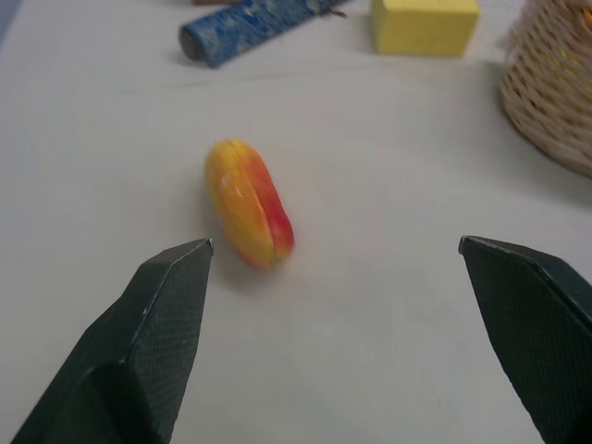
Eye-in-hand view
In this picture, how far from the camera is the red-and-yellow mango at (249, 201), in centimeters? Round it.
Estimated at 24 cm.
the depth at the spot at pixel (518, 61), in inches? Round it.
About 13 in.
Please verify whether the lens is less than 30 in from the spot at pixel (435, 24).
Yes
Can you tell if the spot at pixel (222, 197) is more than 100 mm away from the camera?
Yes
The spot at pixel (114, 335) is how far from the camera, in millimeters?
It's 59 mm away.
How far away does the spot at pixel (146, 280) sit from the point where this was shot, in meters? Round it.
Maybe 0.07 m.
